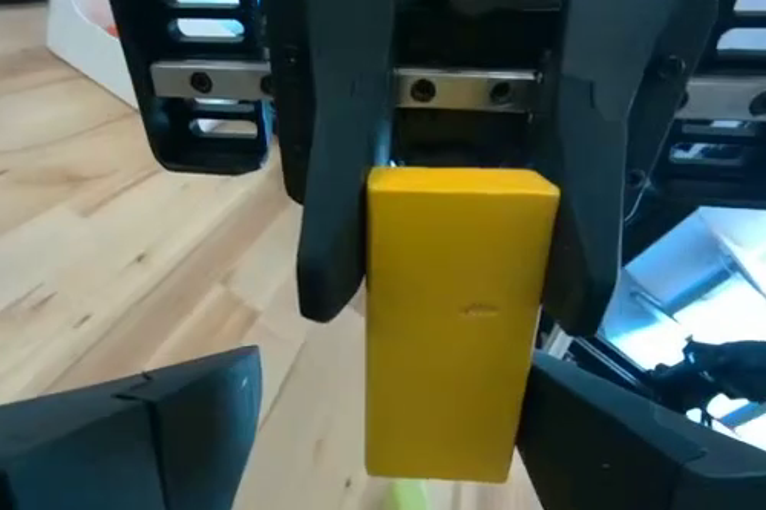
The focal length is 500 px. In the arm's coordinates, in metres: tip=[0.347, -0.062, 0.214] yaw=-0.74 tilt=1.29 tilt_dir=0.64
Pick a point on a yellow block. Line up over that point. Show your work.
Yellow block: pixel (463, 320)
Going straight down, the gripper lands at: (381, 367)
Gap right in the picture ≈ -0.003 m
Gap up in the picture ≈ -0.010 m (measured parallel to the ground, though from here the point appears above the landing spot)
Picture right, in the arm's axes = (cos(yaw), sin(yaw)) = (cos(-0.74), sin(-0.74)) = (0.738, -0.674)
Picture up, in the arm's axes = (-sin(yaw), cos(yaw)) = (0.674, 0.738)
Move = gap right × picture right + gap up × picture up = -0.003 × (0.738, -0.674) + (-0.010) × (0.674, 0.738) = (-0.009, -0.005) m
New position = tip + move = (0.347, -0.062) + (-0.009, -0.005) = (0.338, -0.067) m
Distance to move = √((-0.009)² + (-0.005)²) = 0.010 m
Already lined up (within 0.02 m)? 0.010 < 0.02, so yes
